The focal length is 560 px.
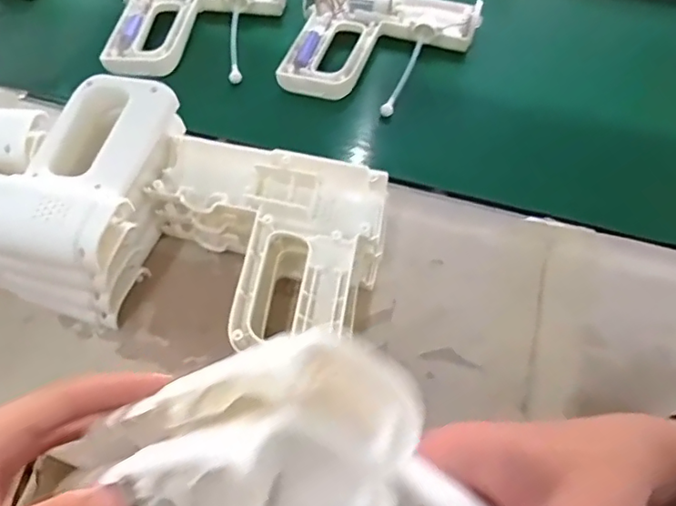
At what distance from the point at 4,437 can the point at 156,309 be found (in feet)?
0.88

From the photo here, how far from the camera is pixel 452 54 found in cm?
70.8

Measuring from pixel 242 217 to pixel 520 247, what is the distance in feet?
0.86

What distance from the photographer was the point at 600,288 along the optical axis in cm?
52.1

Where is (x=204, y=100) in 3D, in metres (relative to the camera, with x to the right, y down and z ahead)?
(-0.164, -0.186, 0.673)

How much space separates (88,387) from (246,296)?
16.8 cm

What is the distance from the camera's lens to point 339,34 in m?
0.70

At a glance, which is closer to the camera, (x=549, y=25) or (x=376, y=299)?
(x=376, y=299)

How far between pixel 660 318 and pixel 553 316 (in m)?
0.09

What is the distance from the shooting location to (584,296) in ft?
1.69

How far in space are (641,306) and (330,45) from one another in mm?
448

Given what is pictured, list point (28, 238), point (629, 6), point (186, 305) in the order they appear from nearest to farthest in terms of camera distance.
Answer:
point (28, 238)
point (186, 305)
point (629, 6)

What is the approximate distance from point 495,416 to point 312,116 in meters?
0.40

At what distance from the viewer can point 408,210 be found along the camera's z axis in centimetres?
56.0

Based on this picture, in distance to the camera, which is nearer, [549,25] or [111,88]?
[111,88]

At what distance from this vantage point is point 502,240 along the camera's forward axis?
54.8cm

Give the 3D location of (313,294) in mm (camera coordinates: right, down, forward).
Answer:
(-20, 32, 441)

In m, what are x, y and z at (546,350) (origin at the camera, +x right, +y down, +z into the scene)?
(0.178, 0.084, 0.495)

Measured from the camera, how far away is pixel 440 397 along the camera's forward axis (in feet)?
1.57

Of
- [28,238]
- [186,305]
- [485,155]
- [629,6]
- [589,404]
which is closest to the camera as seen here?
[28,238]

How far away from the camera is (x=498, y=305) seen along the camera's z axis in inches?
20.36

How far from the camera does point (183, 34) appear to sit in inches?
27.12
